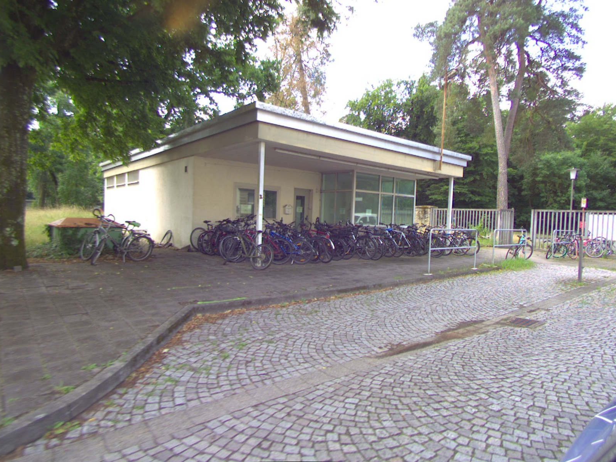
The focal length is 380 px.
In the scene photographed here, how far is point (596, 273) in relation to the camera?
11.8 meters

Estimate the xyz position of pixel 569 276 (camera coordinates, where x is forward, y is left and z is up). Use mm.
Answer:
(11327, -7625, -1263)

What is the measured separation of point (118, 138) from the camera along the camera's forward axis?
45.4 ft

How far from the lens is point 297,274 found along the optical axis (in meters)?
8.56

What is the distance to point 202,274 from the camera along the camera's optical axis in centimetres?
789

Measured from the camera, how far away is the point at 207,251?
11.4m

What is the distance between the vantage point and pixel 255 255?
9.28 m

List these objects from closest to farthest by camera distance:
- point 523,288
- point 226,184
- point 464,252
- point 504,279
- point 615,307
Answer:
point 615,307
point 523,288
point 504,279
point 226,184
point 464,252

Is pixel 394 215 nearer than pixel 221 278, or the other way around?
pixel 221 278

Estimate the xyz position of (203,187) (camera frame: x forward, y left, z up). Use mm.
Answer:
(12458, 3444, 1363)

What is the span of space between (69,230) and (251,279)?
5.23 metres

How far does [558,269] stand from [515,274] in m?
2.66

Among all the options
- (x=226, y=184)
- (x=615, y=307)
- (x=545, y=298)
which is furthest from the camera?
(x=226, y=184)

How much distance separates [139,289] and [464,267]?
8.82 meters

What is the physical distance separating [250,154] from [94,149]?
21.2ft

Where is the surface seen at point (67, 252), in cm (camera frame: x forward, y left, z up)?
(924, 589, -50)

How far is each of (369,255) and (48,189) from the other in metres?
53.6

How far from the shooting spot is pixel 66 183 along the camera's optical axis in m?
44.2

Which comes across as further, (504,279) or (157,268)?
(504,279)

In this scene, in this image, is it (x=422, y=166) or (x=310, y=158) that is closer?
(x=310, y=158)

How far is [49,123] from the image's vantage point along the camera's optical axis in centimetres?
1227

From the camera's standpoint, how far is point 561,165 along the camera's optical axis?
48.5 m

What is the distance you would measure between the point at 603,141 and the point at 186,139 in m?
65.2
